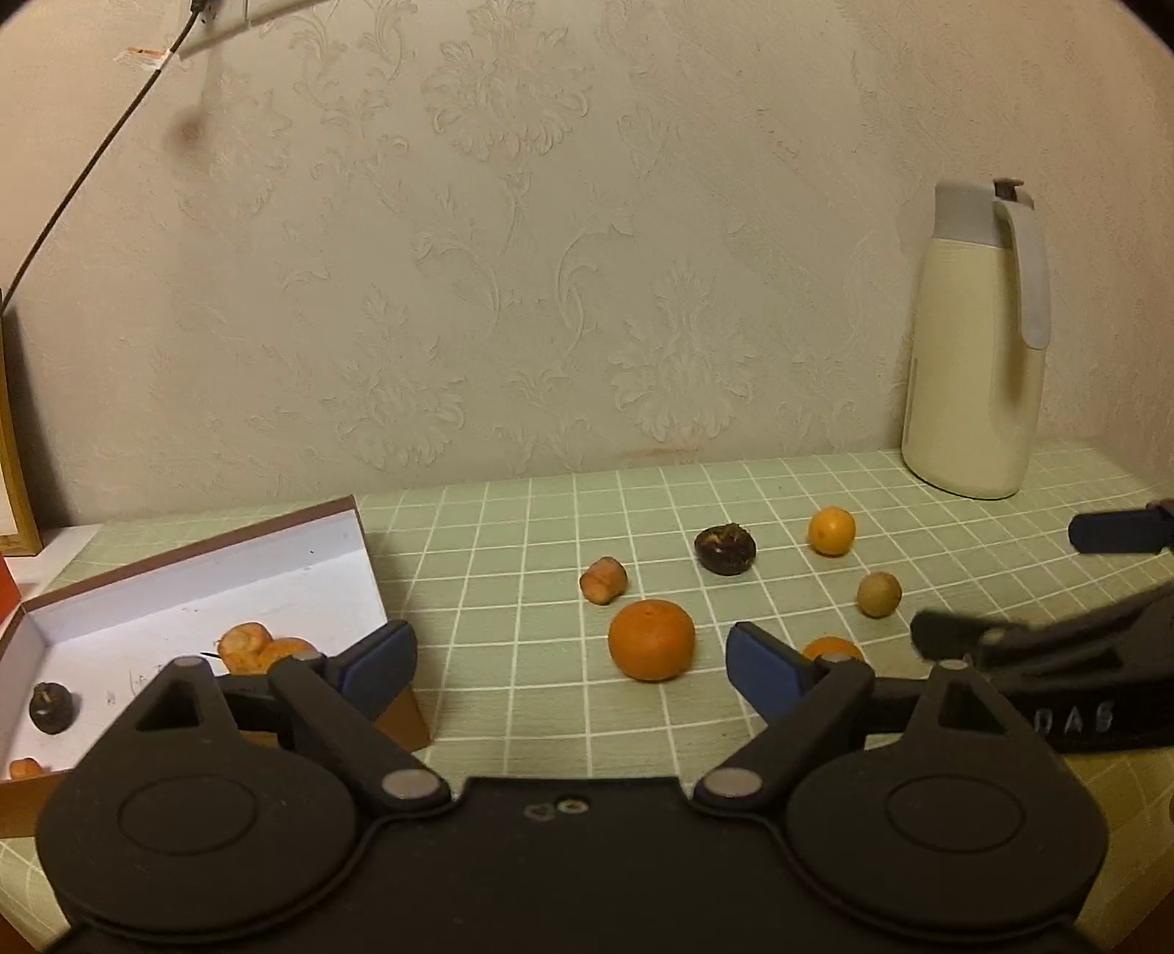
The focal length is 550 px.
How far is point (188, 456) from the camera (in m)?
0.49
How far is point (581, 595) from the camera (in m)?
0.34
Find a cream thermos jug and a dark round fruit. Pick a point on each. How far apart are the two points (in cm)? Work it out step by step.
Cream thermos jug: at (984, 299), depth ≈ 31.8 cm
Dark round fruit: at (727, 548), depth ≈ 33.3 cm
Gap across the image ≈ 29.1 cm
Depth gap = 33.3 - 31.8 = 1.5 cm
Straight-line distance = √(gap across the image² + depth gap²) = √(29.1² + 1.5²) = 29.1 cm
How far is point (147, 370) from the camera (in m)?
0.44
